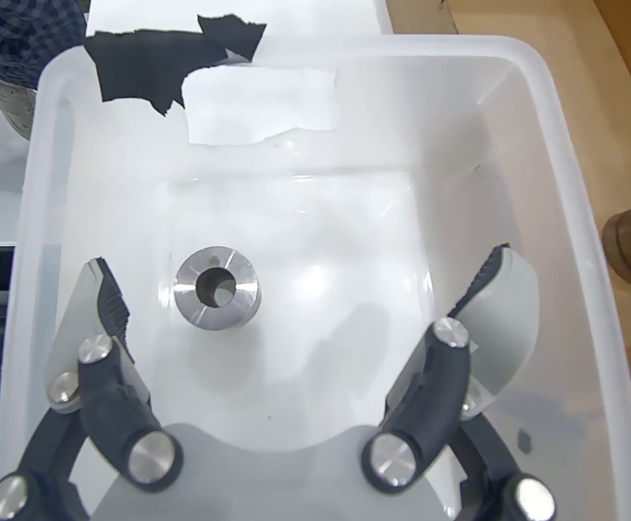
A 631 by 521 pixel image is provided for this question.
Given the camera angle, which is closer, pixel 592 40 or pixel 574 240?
pixel 574 240

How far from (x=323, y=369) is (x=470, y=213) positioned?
11.9 cm

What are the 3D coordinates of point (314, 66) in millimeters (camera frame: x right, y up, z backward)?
(-1, 79, -125)

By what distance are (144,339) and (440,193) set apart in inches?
7.72

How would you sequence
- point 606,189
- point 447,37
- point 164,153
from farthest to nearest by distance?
point 606,189
point 164,153
point 447,37

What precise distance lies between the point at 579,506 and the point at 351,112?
182mm

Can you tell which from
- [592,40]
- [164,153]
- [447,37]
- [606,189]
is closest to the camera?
[447,37]

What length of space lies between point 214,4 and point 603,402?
328 mm

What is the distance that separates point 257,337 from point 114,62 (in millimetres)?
152

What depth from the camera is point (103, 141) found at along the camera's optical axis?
0.148 meters

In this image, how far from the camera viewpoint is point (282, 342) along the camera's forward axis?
193 millimetres

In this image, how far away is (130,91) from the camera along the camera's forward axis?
125mm

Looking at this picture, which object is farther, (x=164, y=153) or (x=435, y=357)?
(x=164, y=153)

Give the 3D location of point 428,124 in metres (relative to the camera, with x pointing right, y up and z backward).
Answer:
(0.060, 0.073, -0.174)

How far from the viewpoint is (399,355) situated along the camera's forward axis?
199mm

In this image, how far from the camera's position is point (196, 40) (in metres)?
0.109

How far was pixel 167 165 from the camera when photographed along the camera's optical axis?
0.193m

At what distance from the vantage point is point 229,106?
0.143 m

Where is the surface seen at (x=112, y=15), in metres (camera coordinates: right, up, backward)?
(-0.161, 0.193, -0.220)

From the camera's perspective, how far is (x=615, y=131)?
0.243m

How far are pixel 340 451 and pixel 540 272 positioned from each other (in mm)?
112

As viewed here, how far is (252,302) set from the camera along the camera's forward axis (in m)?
0.144

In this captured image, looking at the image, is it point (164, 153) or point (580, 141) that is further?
point (580, 141)
